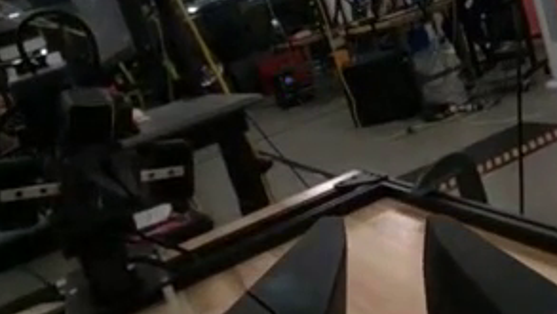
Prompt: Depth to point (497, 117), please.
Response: 400.6 cm

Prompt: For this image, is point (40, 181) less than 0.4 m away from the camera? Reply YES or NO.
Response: NO

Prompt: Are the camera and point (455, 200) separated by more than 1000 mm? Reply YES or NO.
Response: NO

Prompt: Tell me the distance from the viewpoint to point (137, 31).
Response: 114.2 cm

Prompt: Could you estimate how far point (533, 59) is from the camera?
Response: 456.4 cm

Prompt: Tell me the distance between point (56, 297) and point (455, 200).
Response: 51.8 cm

